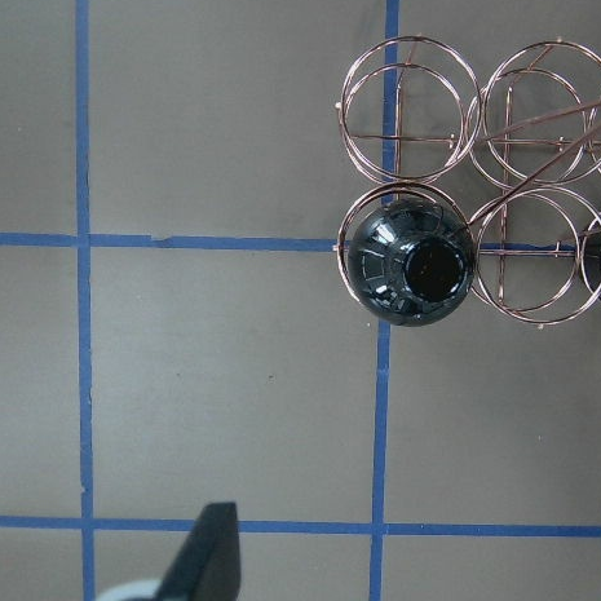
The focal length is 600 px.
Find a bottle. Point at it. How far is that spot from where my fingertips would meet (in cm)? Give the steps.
Where the fingertips would meet: at (417, 511), depth: about 16.0 cm
Bottle: at (411, 257), depth: about 23.1 cm
Ahead = object depth - fingertip depth = 23.1 - 16.0 = 7.1 cm
Right of the fingertips: about 0.2 cm
Down from the fingertips: about -7.1 cm
Total distance = sqrt(ahead^2 + right^2 + down^2) = sqrt(7.1^2 + 0.2^2 + (-7.1)^2) = 10.0 cm
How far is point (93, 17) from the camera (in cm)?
46.3
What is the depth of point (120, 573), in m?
0.506
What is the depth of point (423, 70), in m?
0.472
